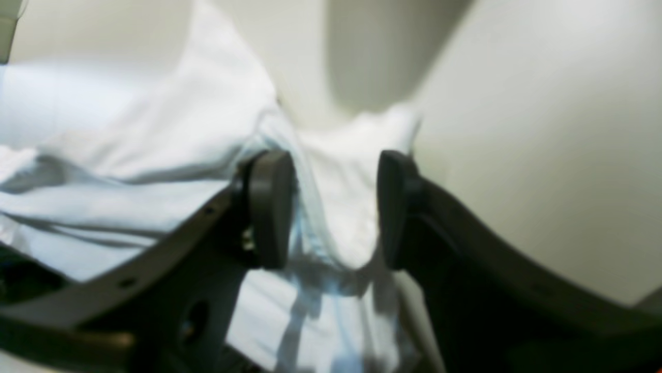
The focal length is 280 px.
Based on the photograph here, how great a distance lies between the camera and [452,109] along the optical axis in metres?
0.163

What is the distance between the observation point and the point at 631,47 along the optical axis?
0.420 ft

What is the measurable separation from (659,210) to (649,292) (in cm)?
3.9

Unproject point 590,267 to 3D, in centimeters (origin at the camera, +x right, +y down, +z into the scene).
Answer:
(13.0, 4.0, 14.0)

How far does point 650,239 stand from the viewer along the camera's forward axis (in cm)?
13.0

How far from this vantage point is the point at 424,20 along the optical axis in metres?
0.165

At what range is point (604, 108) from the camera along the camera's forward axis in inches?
5.29

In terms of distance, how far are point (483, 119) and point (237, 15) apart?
200 mm

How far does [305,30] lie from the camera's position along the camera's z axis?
197 millimetres

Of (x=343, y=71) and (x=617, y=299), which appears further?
(x=343, y=71)

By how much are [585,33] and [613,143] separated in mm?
55

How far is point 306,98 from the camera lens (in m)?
0.200

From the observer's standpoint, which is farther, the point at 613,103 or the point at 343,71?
the point at 343,71

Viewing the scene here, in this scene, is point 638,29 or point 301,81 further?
point 301,81

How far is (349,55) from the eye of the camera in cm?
18.5

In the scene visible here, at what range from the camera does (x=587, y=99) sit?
0.137 m

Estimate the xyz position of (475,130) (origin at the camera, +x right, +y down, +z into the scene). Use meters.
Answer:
(0.080, -0.032, 0.159)

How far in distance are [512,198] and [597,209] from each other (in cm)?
3.6

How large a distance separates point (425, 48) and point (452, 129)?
0.165ft

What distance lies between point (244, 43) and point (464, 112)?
0.164m

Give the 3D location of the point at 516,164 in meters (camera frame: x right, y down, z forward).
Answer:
(0.099, -0.012, 0.151)
